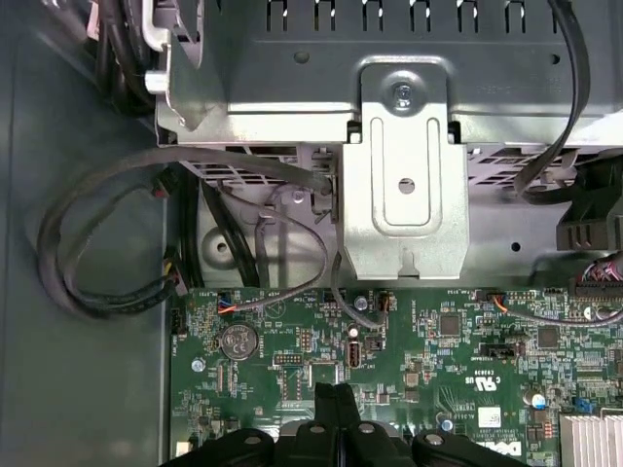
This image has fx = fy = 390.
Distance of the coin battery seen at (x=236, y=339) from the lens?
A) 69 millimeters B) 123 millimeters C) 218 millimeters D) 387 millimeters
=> C
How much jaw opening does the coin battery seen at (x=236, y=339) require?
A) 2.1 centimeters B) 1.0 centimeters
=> A
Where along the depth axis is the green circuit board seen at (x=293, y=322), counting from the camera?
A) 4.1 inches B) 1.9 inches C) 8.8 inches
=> C
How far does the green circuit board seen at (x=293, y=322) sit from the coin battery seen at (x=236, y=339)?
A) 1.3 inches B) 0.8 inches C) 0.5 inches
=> A
